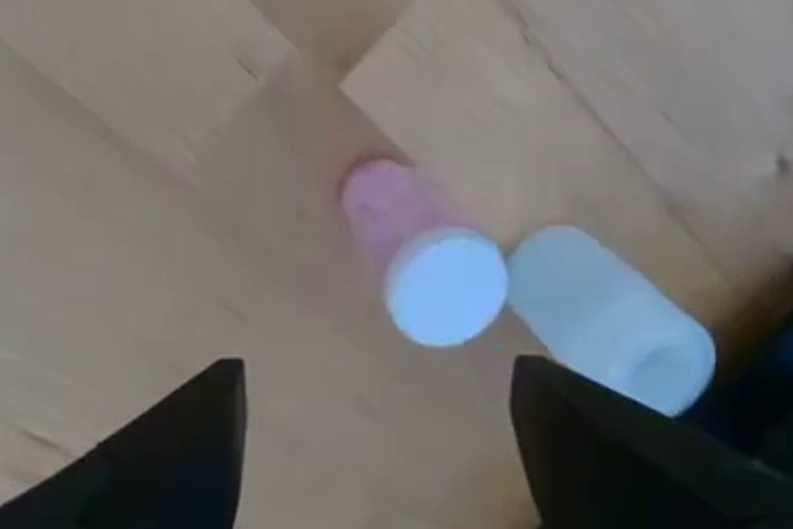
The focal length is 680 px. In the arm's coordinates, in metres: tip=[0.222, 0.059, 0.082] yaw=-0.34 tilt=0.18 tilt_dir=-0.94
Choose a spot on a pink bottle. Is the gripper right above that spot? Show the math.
Pink bottle: at (408, 234)
Going straight down, the gripper lands at: (316, 182)
Gap right in the image ~ 0.014 m
Gap up in the image ~ 0.005 m (as if seen from straight overhead; perspective puts the point's pixel below the landing spot)
Image right, in the arm's axes = (cos(yaw), sin(yaw)) = (cos(-0.34), sin(-0.34)) = (0.943, -0.333)
Image up, in the arm's axes = (-sin(yaw), cos(yaw)) = (0.333, 0.943)
Move = gap right * image right + gap up * image up = 0.014 * (0.943, -0.333) + 0.005 * (0.333, 0.943) = (0.015, 0.000) m
New position = tip + move = (0.222, 0.059) + (0.015, 0.000) = (0.237, 0.059) m
Length of the move = sqrt(0.015**2 + 0.000**2) = 0.015 m
Lined up (within 0.02 m)? 0.015 < 0.02, so yes
